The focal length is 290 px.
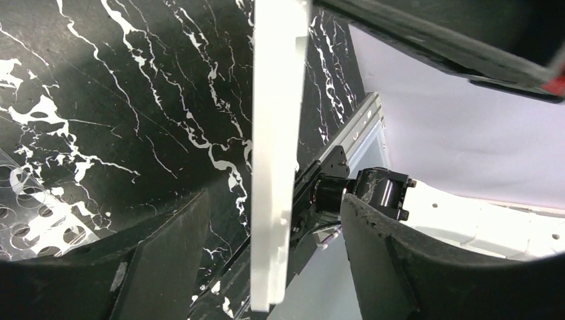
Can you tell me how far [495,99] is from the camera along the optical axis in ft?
1.675

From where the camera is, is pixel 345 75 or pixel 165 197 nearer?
pixel 165 197

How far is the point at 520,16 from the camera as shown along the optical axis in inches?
3.26

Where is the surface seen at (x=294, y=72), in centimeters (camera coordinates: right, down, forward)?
(0.6, -3.3, 10.5)

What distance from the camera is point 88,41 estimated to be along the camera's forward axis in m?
0.233

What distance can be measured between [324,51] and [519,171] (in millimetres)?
458

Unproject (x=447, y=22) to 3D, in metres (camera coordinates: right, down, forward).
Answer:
(0.051, -0.042, 0.085)

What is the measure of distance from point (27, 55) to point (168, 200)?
0.529 ft

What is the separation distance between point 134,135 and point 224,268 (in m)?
0.192

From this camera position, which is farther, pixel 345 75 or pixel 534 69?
pixel 345 75

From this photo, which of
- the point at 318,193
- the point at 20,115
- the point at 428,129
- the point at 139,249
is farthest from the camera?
the point at 428,129

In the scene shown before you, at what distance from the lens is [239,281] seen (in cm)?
37.6

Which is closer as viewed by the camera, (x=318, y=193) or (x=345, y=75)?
(x=318, y=193)

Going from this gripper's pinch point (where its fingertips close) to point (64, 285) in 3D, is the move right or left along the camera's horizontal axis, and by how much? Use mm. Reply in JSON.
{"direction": "left", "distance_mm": 36}

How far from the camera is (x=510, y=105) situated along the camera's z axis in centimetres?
50.3

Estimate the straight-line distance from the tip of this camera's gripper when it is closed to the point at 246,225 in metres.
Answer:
0.242

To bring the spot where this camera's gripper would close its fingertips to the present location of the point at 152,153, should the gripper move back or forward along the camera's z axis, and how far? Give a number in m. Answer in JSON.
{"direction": "forward", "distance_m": 0.130}

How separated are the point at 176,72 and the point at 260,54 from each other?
0.732 ft

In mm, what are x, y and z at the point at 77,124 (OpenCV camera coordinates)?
(-162, -31, 231)

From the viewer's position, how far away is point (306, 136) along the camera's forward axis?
464 mm

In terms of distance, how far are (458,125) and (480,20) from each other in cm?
58.1

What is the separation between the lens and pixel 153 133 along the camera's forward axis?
27.9 cm

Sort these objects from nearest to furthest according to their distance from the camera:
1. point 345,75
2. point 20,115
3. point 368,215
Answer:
point 368,215 → point 20,115 → point 345,75

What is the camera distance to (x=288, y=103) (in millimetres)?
105

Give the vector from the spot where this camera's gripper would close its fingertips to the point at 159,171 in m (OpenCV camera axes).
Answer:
(-0.115, -0.009, 0.136)

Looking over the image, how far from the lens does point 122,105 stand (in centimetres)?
25.6

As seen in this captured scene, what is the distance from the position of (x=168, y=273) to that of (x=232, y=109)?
10.76 inches
